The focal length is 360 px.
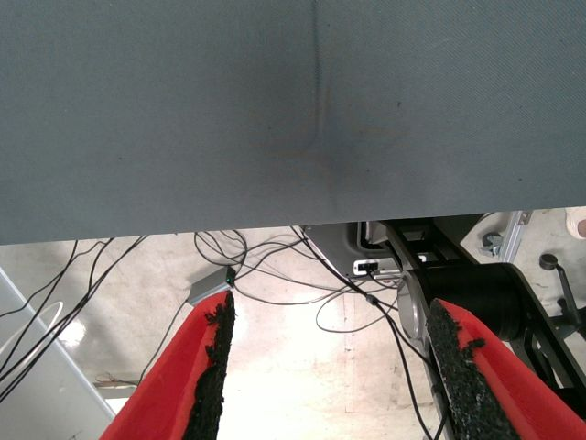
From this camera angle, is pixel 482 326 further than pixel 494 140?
No

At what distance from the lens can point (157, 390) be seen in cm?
6.5

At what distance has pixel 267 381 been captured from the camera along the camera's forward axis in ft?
6.628

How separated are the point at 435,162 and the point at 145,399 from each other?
0.217 meters

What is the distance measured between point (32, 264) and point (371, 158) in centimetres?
164.9

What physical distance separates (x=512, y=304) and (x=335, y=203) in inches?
16.30

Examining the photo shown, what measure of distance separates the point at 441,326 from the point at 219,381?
0.186 feet

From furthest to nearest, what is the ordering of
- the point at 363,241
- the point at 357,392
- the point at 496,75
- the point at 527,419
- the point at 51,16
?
1. the point at 357,392
2. the point at 363,241
3. the point at 496,75
4. the point at 51,16
5. the point at 527,419

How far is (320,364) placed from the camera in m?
1.927

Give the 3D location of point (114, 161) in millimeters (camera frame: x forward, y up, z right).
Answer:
(223, 39, -116)

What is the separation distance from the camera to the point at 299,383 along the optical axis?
80.23 inches

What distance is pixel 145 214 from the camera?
24.6 centimetres

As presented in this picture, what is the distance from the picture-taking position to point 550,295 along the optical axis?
5.380 ft

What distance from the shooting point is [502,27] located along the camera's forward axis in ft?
0.612

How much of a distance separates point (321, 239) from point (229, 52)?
32.35 inches

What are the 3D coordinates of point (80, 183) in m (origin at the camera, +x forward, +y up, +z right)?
(0.230, 0.026, -0.143)

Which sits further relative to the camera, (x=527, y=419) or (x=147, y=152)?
(x=147, y=152)

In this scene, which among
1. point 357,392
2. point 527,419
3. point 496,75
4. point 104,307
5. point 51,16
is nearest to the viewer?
point 527,419

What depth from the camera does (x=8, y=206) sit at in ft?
0.784

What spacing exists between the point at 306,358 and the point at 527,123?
1850 millimetres

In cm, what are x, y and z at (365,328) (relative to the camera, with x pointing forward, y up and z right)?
(175.5, -51.7, 32.9)

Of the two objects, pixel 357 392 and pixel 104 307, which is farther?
pixel 357 392

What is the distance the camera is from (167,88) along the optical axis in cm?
19.8
